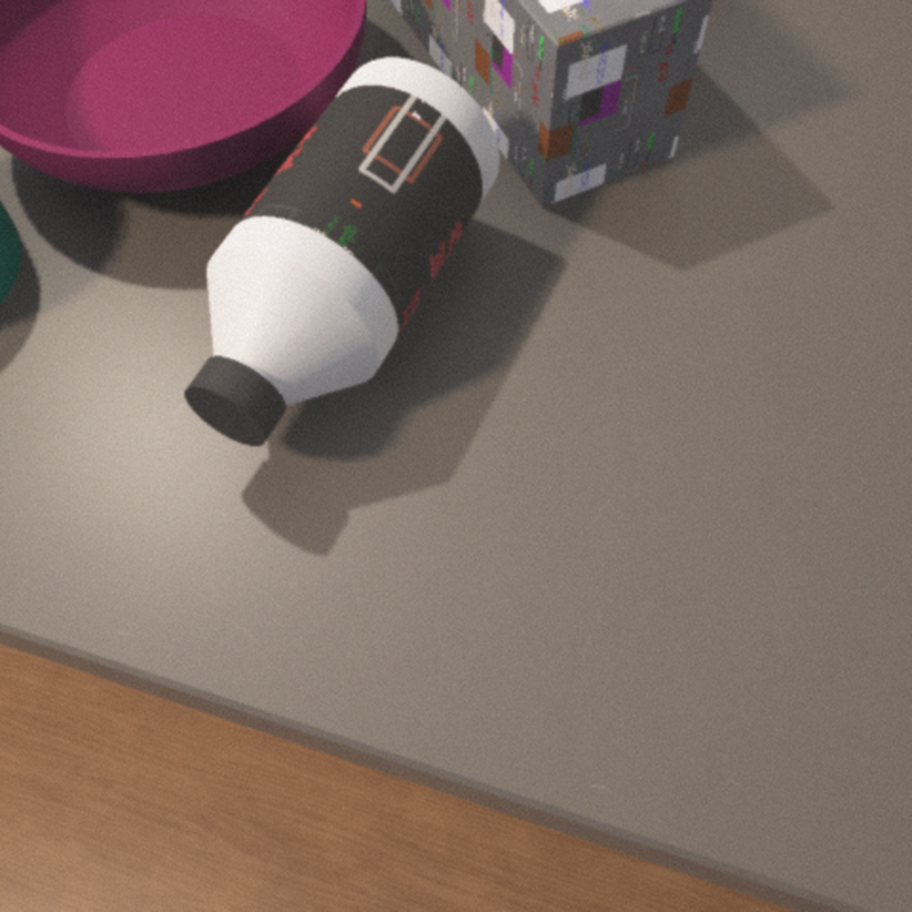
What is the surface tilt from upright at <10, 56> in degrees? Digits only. 41
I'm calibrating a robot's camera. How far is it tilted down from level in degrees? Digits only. 61
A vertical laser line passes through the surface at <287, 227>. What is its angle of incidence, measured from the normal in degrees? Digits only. 4
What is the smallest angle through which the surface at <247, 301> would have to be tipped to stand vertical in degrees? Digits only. 53
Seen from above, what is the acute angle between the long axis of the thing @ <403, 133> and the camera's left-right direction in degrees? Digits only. 64
